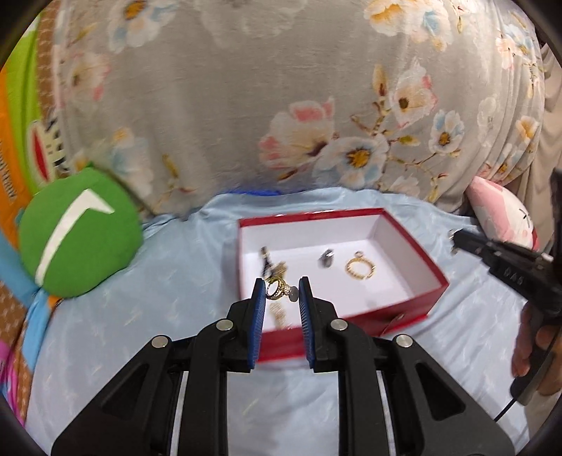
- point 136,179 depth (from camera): 44.3 cm.
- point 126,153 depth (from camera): 39.2 cm.
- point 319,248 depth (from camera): 47.5 cm.
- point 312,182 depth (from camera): 57.0 cm.
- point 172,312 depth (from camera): 32.4 cm.
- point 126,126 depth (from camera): 35.2 cm.
